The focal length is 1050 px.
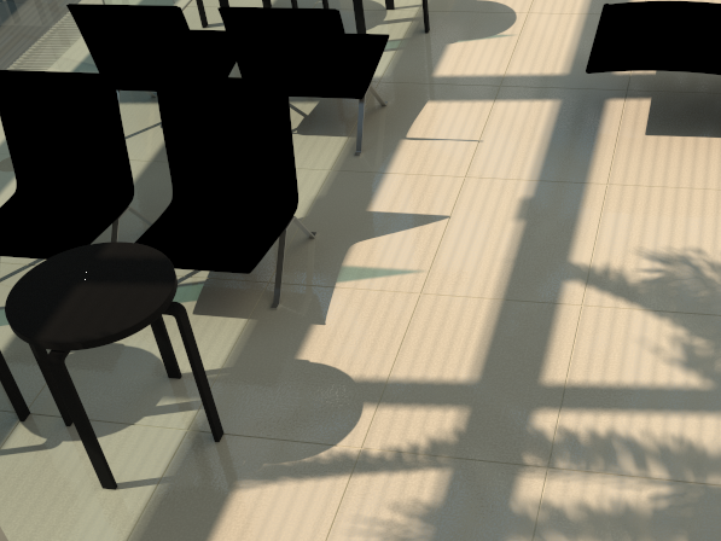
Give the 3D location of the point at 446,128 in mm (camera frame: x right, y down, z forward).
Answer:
(540, -857, 6812)

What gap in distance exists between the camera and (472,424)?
181 inches

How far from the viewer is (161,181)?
667cm

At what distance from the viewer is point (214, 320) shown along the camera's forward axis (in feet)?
17.9

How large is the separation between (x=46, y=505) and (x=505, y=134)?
141 inches

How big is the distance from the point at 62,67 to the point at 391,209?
249cm

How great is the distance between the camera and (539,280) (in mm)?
5408

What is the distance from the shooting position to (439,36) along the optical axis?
7.91 m

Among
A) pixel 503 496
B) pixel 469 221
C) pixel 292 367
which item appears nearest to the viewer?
pixel 503 496

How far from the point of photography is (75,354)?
5.36m

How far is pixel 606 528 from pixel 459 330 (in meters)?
1.44

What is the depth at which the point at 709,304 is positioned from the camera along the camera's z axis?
5.08 meters

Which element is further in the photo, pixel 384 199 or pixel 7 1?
pixel 7 1

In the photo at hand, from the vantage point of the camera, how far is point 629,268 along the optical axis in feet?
17.7

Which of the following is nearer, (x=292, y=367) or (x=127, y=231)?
(x=292, y=367)

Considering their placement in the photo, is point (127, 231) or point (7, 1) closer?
point (127, 231)

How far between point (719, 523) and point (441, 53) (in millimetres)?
4532

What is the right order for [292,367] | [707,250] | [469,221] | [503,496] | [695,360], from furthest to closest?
[469,221], [707,250], [292,367], [695,360], [503,496]

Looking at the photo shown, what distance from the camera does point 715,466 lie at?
420 centimetres

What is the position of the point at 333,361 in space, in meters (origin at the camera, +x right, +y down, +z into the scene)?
(-0.13, 0.43, 5.07)

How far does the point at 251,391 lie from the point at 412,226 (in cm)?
150

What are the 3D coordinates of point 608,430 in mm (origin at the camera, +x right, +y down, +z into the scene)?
(1068, 677, 4457)

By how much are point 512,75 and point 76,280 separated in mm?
3795
